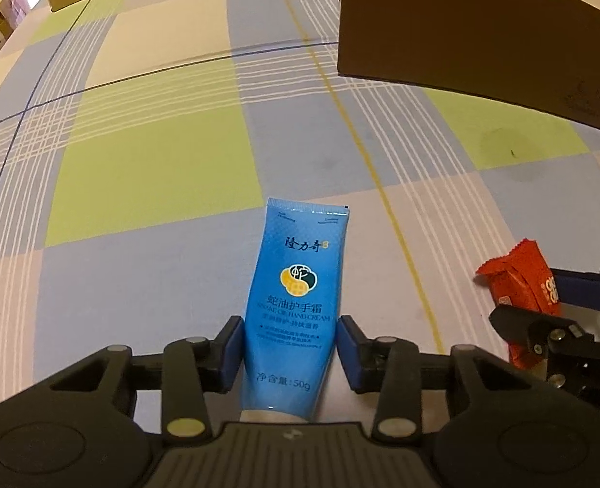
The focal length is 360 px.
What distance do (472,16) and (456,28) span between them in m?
0.017

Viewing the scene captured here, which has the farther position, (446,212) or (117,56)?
(117,56)

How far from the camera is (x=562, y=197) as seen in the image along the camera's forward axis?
0.214 meters

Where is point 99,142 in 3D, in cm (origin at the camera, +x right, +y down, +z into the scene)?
(-15.3, -7.7, 23.8)

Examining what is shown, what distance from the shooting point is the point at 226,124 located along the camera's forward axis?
24.3 cm

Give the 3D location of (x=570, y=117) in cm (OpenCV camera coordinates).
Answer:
(25.8, -11.8, 25.7)

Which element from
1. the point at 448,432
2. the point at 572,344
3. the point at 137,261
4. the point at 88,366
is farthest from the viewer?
the point at 137,261

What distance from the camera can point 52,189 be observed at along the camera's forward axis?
0.217 m

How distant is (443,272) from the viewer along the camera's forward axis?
18.7 centimetres

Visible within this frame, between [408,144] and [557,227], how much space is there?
12.1cm

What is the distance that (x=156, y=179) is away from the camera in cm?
21.9

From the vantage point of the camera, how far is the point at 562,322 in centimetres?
12.5

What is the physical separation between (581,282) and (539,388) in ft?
0.387

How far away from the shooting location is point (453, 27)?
0.214m

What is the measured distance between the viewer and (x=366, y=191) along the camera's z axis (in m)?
0.214

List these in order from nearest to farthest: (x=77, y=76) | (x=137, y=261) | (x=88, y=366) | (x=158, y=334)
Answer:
(x=88, y=366) → (x=158, y=334) → (x=137, y=261) → (x=77, y=76)

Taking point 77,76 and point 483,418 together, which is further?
point 77,76

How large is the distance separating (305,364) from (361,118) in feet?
0.580

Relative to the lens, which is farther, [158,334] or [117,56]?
[117,56]

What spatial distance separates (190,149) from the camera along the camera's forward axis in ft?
0.757

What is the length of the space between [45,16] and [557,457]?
0.685 meters

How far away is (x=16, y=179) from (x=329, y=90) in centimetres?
26.3

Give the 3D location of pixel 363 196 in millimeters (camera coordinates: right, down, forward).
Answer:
(38, -28, 212)
